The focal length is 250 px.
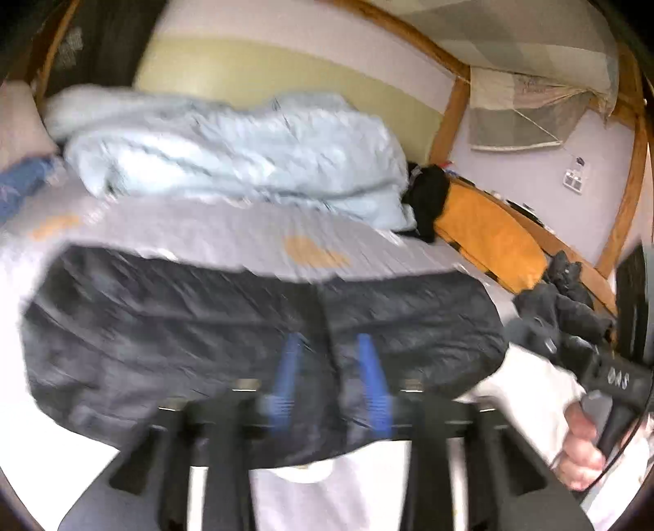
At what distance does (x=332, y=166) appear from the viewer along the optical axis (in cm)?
64.6

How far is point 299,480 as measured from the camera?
0.539 feet

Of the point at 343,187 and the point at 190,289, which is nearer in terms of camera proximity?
the point at 190,289

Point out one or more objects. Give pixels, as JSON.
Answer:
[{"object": "dark padded garment", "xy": [184, 326]}]

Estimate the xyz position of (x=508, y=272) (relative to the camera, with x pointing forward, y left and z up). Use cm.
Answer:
(63.8, -57.6, -0.3)

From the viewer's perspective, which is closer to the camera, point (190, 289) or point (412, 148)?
point (190, 289)

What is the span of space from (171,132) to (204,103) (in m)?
0.322

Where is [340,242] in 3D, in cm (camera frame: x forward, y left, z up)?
(61.0, -3.7, 7.2)

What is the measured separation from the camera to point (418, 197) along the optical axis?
0.912 metres

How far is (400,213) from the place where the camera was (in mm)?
768

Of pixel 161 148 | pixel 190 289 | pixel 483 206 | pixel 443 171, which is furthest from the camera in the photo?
pixel 443 171

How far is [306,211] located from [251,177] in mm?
195

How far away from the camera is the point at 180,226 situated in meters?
0.480

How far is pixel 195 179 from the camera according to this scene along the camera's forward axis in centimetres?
53.8

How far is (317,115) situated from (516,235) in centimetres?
72.7

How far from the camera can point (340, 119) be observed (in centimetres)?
64.1

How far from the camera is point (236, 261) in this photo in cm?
43.6

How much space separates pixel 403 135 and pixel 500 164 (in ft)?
1.603
